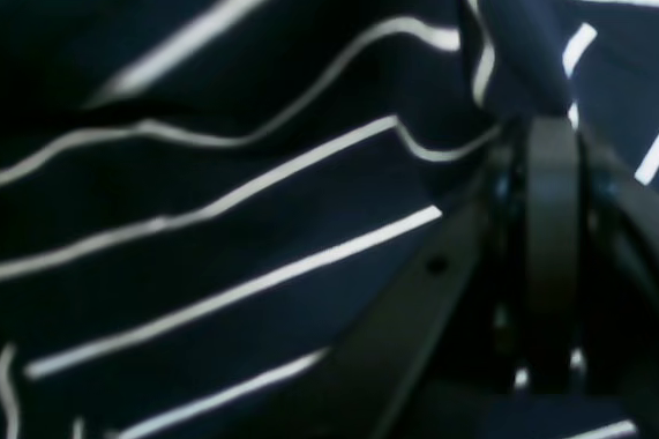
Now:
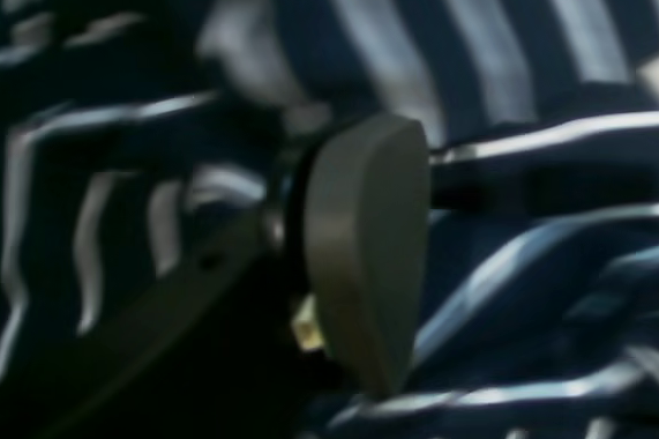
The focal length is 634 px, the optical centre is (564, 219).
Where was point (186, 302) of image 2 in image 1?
on the gripper
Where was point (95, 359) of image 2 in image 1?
on the gripper
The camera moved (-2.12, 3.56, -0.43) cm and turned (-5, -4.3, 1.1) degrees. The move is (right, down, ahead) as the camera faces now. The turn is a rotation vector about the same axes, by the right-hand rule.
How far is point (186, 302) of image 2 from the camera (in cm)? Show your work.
Match in image 1: it moves with the camera, so can't triangulate
Estimated depth ≈ 7.1 cm
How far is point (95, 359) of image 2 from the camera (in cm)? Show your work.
Match in image 1: it moves with the camera, so can't triangulate
Estimated depth ≈ 6.2 cm
